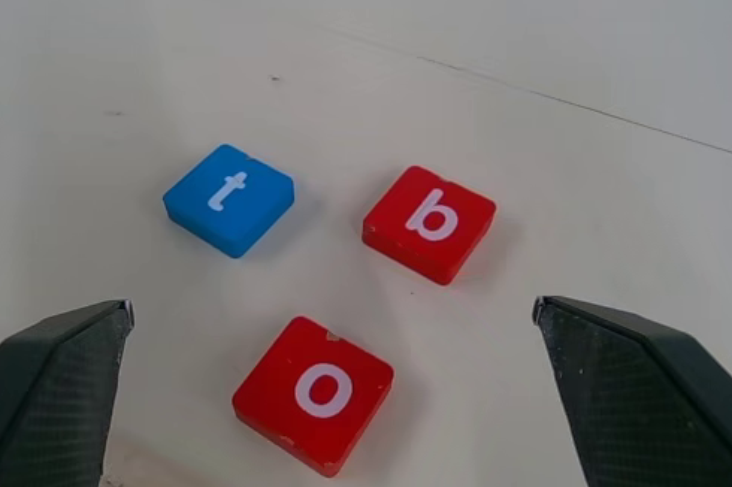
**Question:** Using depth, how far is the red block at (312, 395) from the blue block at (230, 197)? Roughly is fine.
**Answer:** 8 cm

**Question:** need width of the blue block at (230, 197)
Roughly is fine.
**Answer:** 3 cm

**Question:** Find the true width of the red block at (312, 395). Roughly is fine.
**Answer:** 3 cm

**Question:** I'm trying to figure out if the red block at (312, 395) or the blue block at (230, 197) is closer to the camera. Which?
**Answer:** the red block

